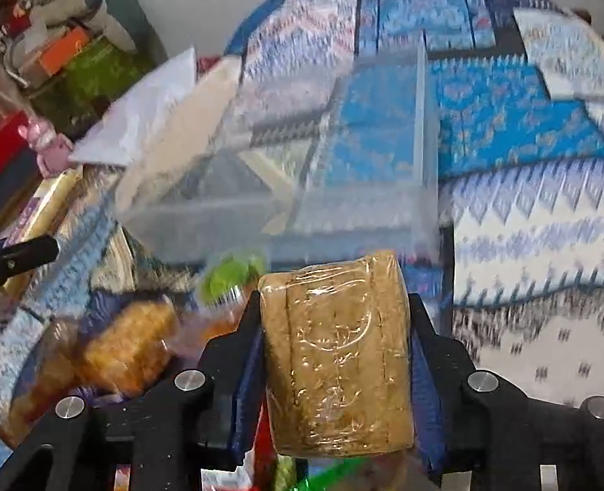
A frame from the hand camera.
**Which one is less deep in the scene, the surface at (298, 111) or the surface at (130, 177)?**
The closer one is the surface at (298, 111).

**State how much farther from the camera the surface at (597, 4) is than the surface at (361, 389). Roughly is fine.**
By about 860mm.

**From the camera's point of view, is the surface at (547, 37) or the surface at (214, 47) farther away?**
The surface at (214, 47).

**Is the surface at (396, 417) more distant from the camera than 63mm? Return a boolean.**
True

